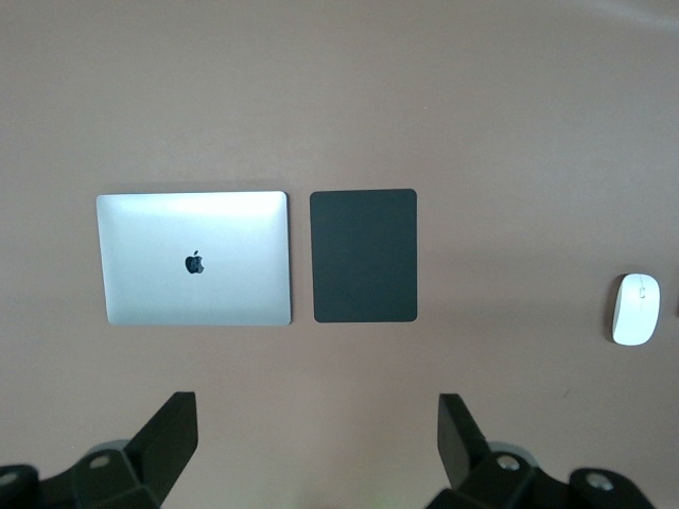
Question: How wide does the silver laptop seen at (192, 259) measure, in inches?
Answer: About 8 in.

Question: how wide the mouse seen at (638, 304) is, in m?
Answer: Just about 0.06 m.

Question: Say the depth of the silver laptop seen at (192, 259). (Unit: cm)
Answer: Close to 65 cm.

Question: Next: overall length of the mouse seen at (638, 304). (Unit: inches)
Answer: Probably 4 in.

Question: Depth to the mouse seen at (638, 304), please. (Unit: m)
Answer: The depth is 0.61 m.

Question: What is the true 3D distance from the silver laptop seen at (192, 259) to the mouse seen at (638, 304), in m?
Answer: My estimate is 0.69 m.

